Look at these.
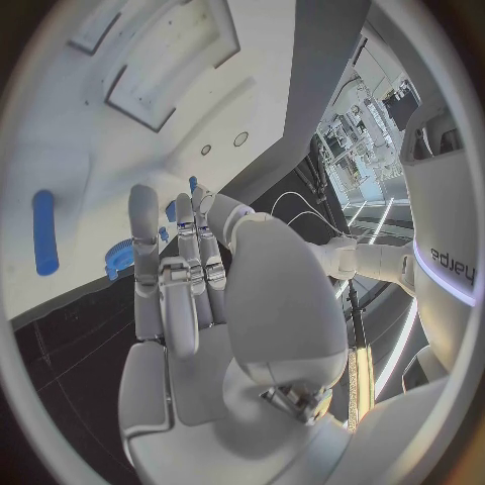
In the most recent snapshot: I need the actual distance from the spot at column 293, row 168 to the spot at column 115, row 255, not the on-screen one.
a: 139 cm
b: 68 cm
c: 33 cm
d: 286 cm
b
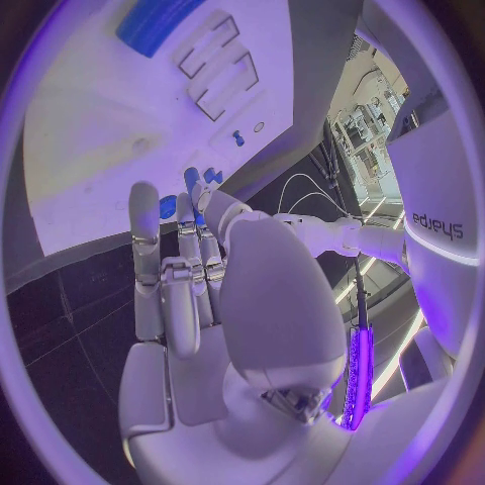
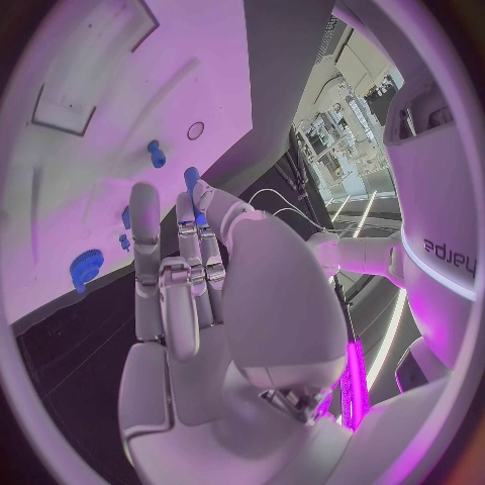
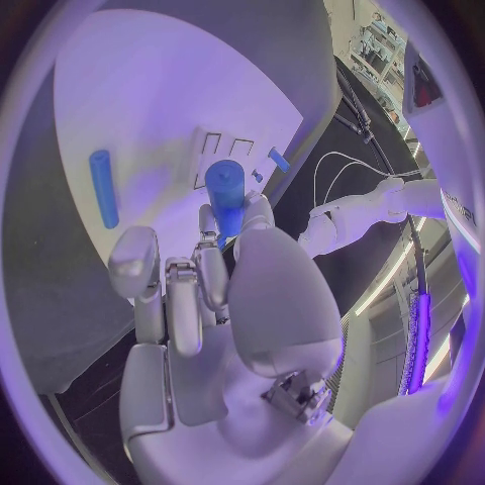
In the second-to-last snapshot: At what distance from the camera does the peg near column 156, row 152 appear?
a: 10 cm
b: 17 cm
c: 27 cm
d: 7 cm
a
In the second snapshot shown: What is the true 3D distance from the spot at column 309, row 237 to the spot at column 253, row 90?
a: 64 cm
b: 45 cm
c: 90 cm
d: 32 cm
d
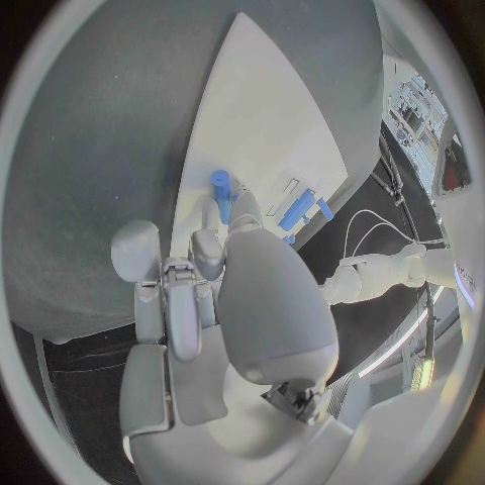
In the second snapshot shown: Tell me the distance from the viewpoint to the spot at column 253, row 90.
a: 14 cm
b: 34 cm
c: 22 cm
a
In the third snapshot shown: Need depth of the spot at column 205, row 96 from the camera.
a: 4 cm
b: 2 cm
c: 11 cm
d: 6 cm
c
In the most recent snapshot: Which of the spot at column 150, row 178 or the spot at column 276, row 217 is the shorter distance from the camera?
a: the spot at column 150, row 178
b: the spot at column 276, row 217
a
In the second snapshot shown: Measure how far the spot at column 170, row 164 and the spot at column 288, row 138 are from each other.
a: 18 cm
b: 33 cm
b
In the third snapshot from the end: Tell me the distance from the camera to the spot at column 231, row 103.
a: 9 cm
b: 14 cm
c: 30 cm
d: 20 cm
b
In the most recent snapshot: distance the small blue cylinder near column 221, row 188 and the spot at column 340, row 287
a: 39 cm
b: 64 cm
a
